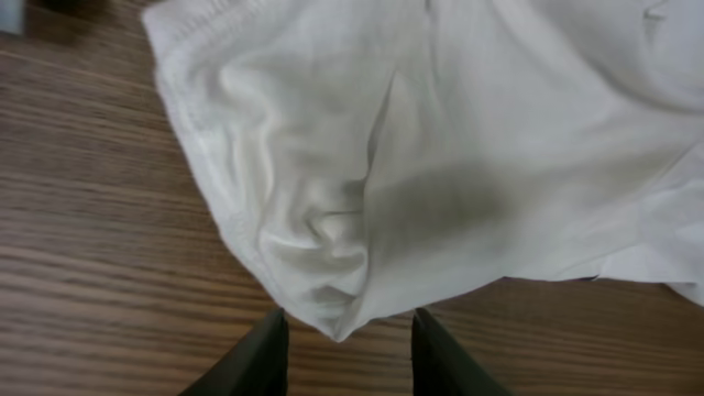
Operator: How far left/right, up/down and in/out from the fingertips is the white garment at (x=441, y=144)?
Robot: right: 3.8 centimeters, up: 2.7 centimeters, forward: 7.4 centimeters
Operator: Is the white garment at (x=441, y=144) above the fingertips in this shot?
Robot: yes
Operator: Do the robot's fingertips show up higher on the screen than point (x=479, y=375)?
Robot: yes
